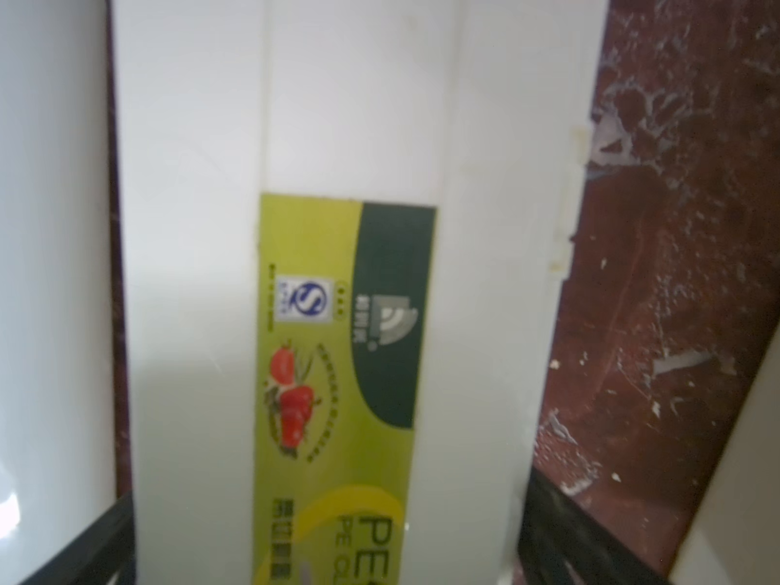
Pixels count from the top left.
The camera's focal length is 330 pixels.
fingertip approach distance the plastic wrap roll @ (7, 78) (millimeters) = 79
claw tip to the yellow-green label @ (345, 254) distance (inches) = 2.6
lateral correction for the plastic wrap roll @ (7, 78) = left
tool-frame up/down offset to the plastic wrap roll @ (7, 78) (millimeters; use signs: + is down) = -99
